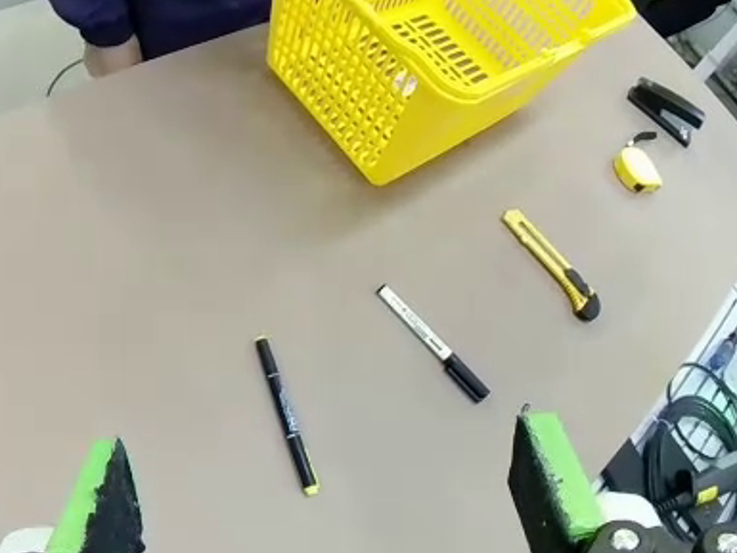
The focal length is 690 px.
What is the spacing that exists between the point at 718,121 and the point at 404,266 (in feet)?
2.325

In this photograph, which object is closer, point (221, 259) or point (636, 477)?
point (221, 259)

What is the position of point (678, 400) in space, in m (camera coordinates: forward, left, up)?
(0.902, -0.438, -0.177)

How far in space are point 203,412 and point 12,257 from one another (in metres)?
0.202

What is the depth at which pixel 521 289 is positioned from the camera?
0.697 m

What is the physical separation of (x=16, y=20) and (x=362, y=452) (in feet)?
5.675

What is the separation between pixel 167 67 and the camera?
2.165 feet

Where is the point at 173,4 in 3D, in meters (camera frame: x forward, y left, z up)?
(0.789, 0.237, 0.337)

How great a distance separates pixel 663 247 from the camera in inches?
32.22

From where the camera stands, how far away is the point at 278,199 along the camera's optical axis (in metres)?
0.635

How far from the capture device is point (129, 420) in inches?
19.51

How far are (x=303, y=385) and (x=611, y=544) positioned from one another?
479mm

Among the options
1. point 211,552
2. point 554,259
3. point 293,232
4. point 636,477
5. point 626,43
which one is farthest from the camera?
point 626,43

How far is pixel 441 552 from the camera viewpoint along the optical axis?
0.541 metres

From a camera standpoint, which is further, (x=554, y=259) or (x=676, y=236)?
(x=676, y=236)

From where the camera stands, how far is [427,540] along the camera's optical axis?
1.776 feet

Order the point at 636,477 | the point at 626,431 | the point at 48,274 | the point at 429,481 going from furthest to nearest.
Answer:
the point at 636,477 → the point at 626,431 → the point at 429,481 → the point at 48,274

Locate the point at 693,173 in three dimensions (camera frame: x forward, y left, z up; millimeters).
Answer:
(925, -475, 140)

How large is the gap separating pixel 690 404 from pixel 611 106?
1.416 feet

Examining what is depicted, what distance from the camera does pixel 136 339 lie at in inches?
20.69

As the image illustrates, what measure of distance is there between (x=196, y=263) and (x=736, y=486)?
76.2 centimetres

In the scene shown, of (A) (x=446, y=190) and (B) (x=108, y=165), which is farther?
(A) (x=446, y=190)

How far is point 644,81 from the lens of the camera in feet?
3.045
